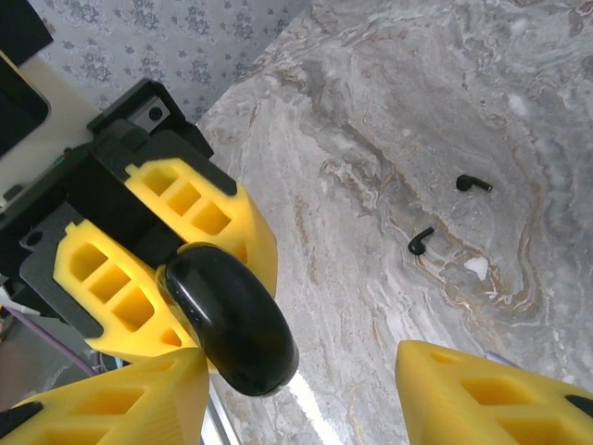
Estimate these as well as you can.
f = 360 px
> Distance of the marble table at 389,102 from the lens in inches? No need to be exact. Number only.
18
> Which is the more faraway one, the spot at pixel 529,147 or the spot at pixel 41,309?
spot at pixel 529,147
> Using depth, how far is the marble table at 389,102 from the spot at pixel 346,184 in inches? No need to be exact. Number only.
5
